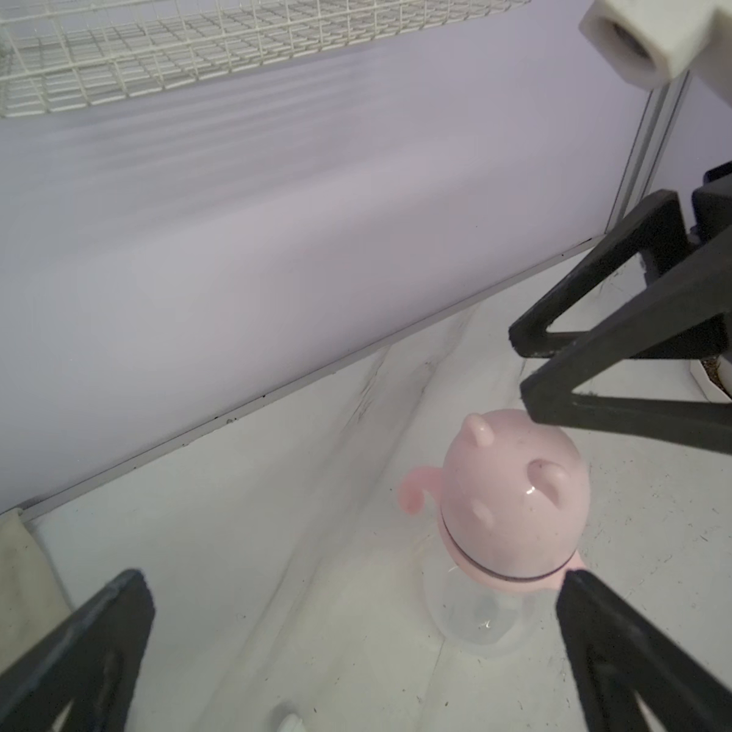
What direction, left or right, puts the gripper in line with the bottle at pixel (513, 500)? Format: JSON
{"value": "right"}
if the hand moves 3.8 cm straight ahead, does it still fall short of the bottle at pixel (513, 500)
Format: JSON
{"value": true}
